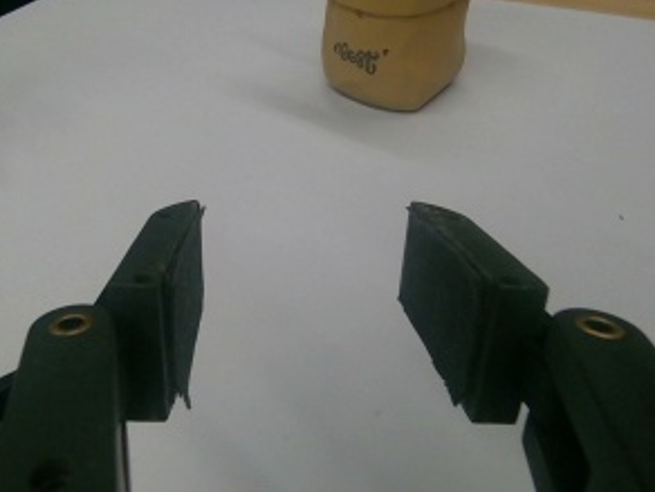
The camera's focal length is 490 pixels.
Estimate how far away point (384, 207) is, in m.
0.239
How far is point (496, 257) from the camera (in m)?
0.079
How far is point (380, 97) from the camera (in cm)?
28.5
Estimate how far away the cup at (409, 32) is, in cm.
27.1
